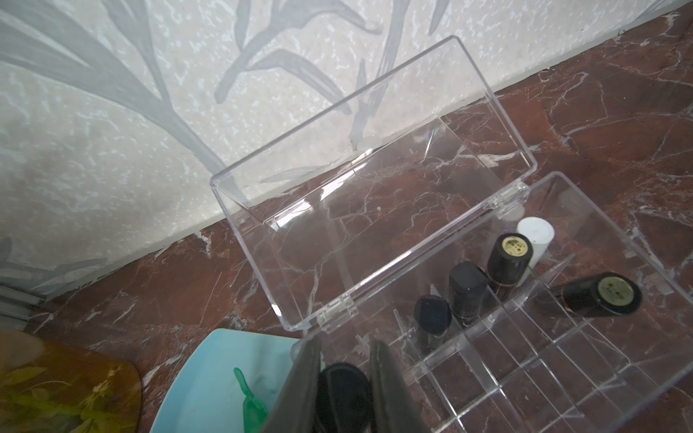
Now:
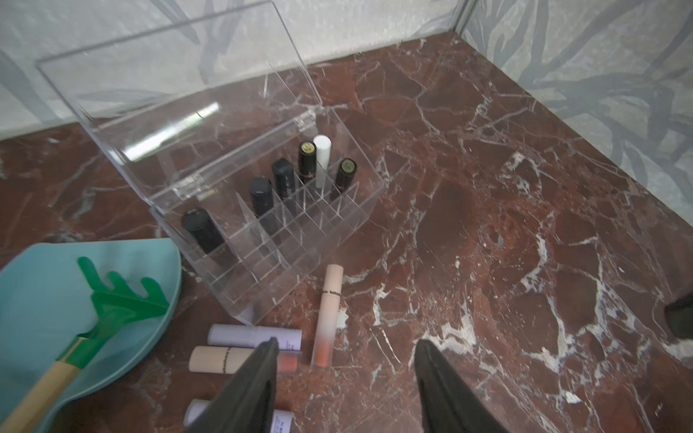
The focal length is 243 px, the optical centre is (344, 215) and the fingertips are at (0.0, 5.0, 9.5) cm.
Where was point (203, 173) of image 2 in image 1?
[353, 293]
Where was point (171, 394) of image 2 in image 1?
out of view
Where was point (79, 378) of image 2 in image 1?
out of view
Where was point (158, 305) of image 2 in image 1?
out of view
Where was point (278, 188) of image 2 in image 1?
[456, 308]
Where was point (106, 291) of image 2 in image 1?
[253, 399]
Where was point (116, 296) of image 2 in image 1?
[260, 406]
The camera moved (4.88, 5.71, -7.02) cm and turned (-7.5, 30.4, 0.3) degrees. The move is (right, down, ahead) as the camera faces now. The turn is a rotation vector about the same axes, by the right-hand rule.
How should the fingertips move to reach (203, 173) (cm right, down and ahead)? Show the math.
Same point in image 1: (353, 293)
Lens distortion: small
Corrected for the turn = (353, 293) rotated by (7.5, -30.4, -0.3) degrees = (216, 267)
Disparity in y = 267 - 173 = 94 px
Pixels from centre = 267 - 215 = 52 px
Depth = (focal length * move down - pixels from centre * move ahead) / disparity = (243 * 5.71 - 52 * (-7.02)) / 94 = (1387.53 - (-365.04)) / 94 = 1752.57 / 94 = 18.6 cm
Right of the camera: about -10.8 cm
Down from the camera: about -3.0 cm
From the fingertips = (right, down, depth) - fingertips = (-10.8, -3.0, 18.6) - (0.0, 5.0, 9.5) = (-10.8, -8.0, 9.1) cm
Between the fingers? no
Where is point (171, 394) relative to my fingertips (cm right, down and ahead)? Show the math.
Same point in image 1: out of view, so can't triangulate
Depth: about 20.3 cm
Right of the camera: about -14.5 cm
Down from the camera: about 14.1 cm
From the fingertips = (right, down, depth) - fingertips = (-14.5, 14.1, 20.3) - (0.0, 5.0, 9.5) = (-14.5, 9.1, 10.8) cm
Between the fingers? no
